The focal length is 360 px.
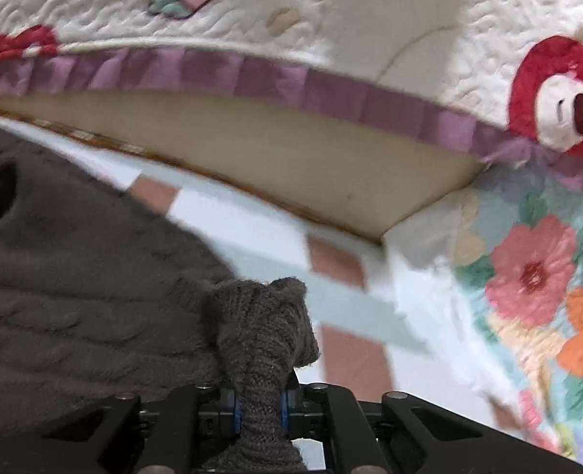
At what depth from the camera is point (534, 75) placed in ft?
0.948

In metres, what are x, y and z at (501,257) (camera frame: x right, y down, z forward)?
(0.264, 0.016, 0.398)

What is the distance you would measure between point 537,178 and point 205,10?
0.404m

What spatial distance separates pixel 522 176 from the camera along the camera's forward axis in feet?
1.215

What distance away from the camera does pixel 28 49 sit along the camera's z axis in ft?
0.883

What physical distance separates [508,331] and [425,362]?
151 millimetres

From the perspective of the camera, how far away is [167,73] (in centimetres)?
30.8

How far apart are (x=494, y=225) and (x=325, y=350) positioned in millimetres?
290

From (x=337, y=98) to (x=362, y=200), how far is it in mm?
138

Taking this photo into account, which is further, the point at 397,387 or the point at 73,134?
the point at 73,134

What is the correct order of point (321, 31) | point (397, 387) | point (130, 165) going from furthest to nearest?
point (130, 165) > point (321, 31) > point (397, 387)

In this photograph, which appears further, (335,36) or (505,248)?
(505,248)

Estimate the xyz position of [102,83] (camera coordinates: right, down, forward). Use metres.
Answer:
(-0.182, -0.161, 0.304)

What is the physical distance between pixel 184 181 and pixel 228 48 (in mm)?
145

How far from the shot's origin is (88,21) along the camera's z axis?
270mm

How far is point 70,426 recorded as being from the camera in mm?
61

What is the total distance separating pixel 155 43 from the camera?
0.292 metres

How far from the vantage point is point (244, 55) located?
30.5 cm

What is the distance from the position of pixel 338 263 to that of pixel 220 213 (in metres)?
0.122

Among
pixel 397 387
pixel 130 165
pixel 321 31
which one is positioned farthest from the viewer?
pixel 130 165

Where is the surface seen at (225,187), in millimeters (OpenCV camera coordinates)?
(-70, -54, 383)

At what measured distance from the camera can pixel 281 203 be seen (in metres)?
0.400

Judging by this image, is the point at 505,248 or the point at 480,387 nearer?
the point at 480,387
